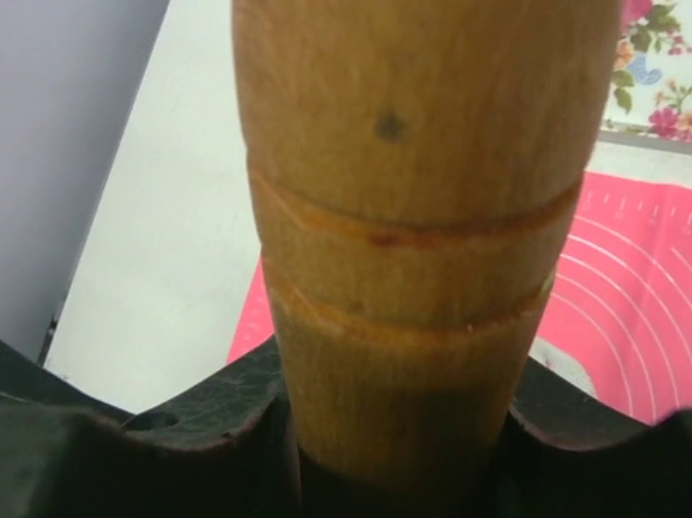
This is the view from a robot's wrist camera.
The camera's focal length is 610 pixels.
**Question:** Which lies at the greater depth: point <172, 69> or point <618, 248>? Format: JSON
**Answer:** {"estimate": "point <172, 69>"}

**Question:** Quick one: depth of point <150, 321> in centimetres? Format: JSON
**Answer:** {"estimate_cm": 51.6}

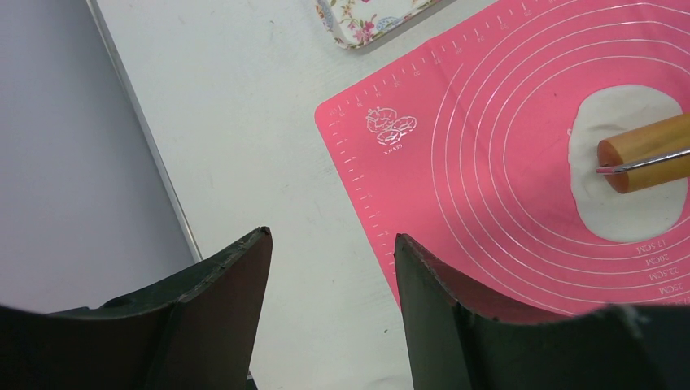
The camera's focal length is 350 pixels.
**Question:** Quick one: depth of point <307, 352> in centimetres? Format: JSON
**Answer:** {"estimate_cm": 37.8}

